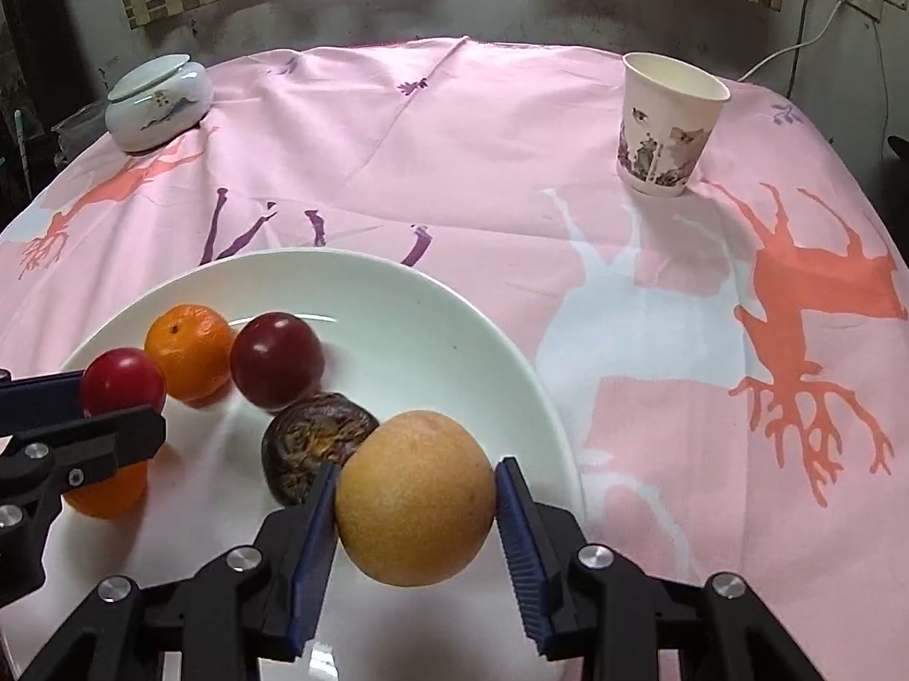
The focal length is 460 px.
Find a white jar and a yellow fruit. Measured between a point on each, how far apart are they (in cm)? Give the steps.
White jar: pixel (165, 95), depth ≈ 37.7 cm
Yellow fruit: pixel (417, 486), depth ≈ 10.0 cm
Offset in the image plane ≈ 41.4 cm
Depth offset = 37.7 − 10.0 = 27.7 cm
Distance = √(offset in the image plane² + depth offset²) = √(41.4² + 27.7²) = 49.8 cm
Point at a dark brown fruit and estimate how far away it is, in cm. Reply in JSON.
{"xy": [322, 428], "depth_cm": 15.6}
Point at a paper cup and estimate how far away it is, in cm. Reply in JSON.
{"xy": [674, 102], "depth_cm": 20.2}
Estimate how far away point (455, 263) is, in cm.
23.8
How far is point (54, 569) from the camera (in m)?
0.145
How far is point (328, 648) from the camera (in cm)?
13.3
